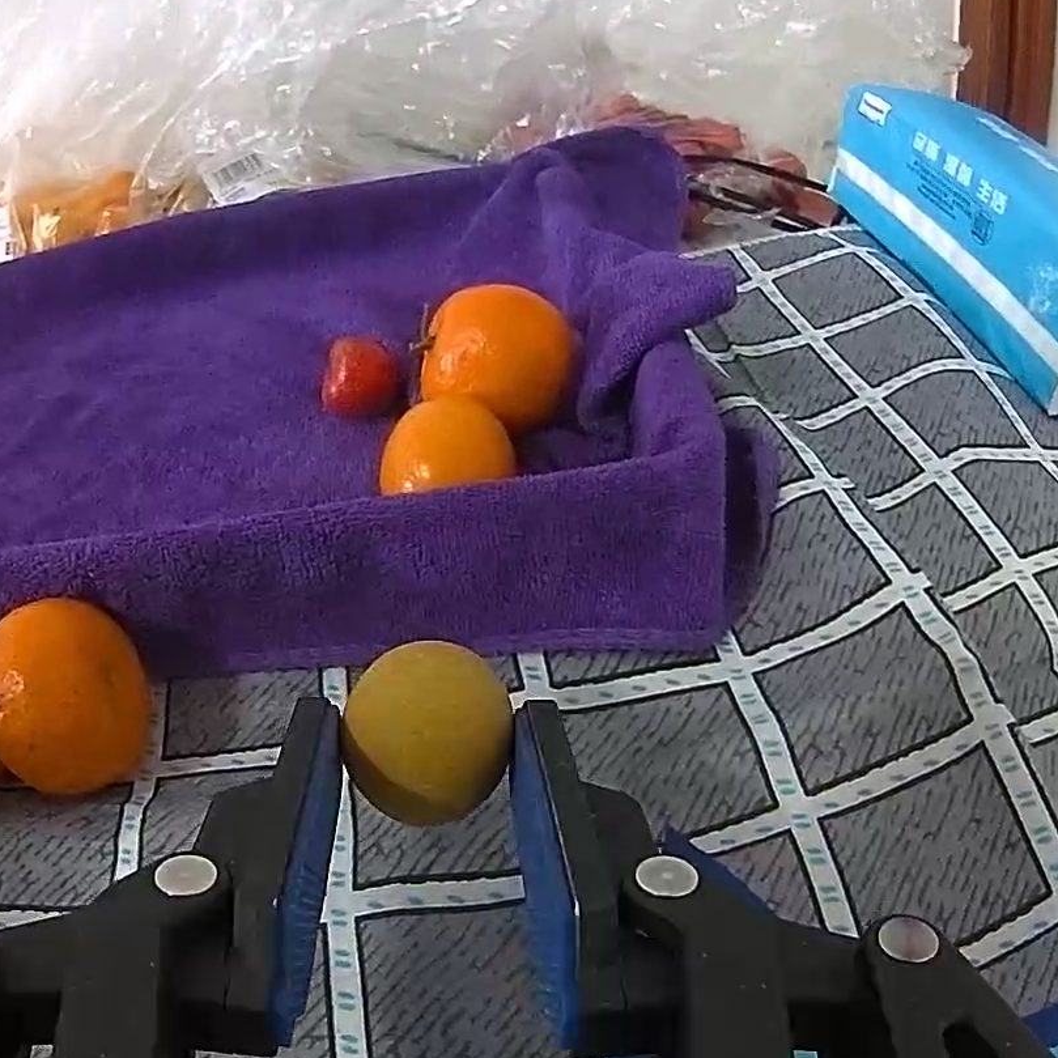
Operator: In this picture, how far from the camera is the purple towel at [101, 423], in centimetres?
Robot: Looks like 25.2 centimetres.
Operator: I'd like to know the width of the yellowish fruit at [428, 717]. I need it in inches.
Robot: roughly 0.9 inches
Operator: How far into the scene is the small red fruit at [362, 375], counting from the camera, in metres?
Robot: I'd estimate 0.223 metres.
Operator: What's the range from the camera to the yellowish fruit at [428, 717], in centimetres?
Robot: 10.6 centimetres, roughly.
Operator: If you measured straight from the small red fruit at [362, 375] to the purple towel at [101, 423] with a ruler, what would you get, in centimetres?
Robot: Best guess: 9.6 centimetres.
